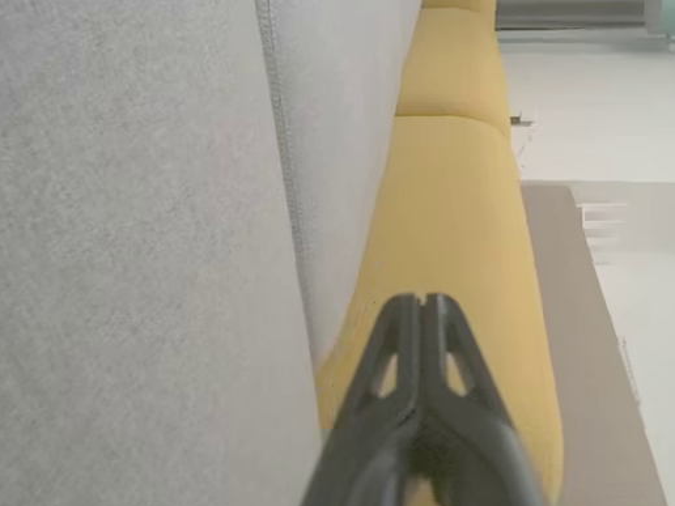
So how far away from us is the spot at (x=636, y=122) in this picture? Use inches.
95.2 in.
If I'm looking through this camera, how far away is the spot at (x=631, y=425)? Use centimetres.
120.5 cm.
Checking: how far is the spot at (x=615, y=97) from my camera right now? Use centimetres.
264.7 cm.
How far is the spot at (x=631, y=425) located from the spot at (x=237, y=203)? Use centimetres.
111.6 cm.
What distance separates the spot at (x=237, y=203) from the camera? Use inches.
14.4 in.
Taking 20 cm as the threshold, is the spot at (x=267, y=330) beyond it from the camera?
Yes.
